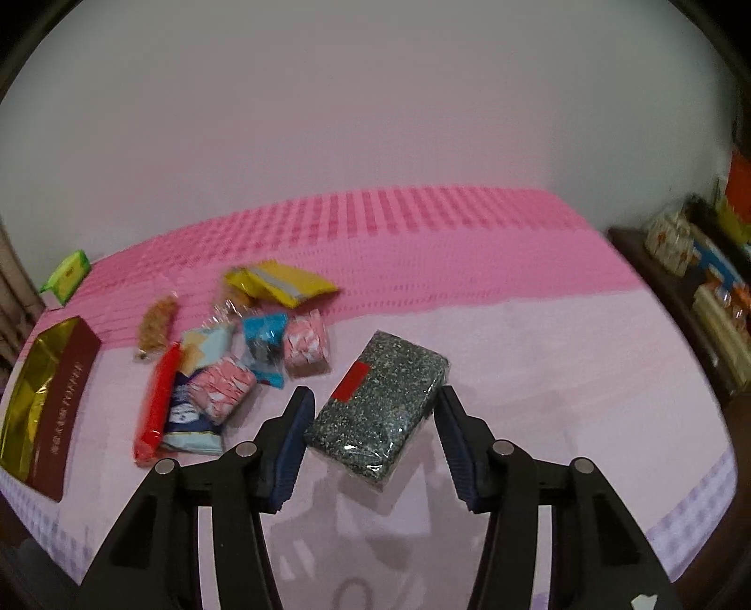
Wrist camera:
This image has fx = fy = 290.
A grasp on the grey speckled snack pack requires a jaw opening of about 3.4 centimeters.
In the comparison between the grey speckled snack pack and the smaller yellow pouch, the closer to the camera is the grey speckled snack pack.
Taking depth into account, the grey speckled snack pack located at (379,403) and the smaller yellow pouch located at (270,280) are 18.7 centimeters apart.
